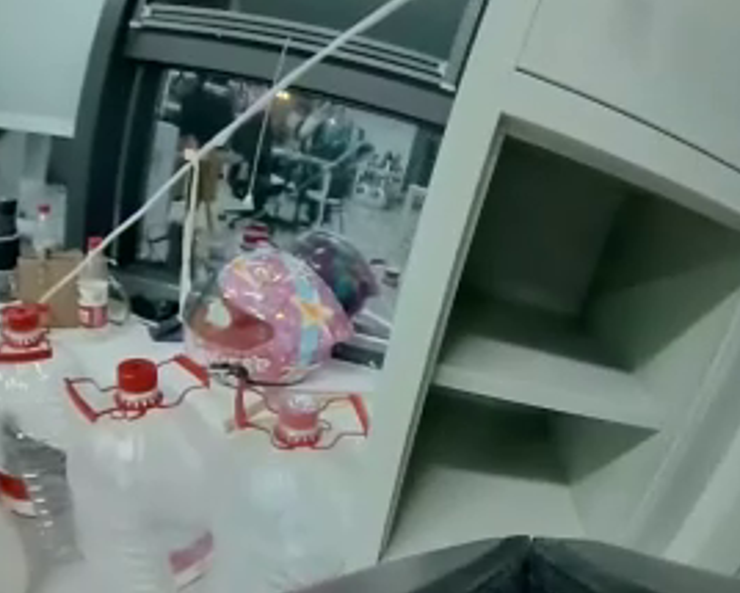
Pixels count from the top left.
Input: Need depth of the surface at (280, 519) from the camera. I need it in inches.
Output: ~23.4in
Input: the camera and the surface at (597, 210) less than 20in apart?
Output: no
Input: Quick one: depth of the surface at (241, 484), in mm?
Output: ~620mm
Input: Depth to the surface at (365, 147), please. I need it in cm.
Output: ~119.2cm
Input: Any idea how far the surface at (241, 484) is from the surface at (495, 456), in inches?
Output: ~15.2in
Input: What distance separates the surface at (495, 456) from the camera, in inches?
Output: ~23.1in
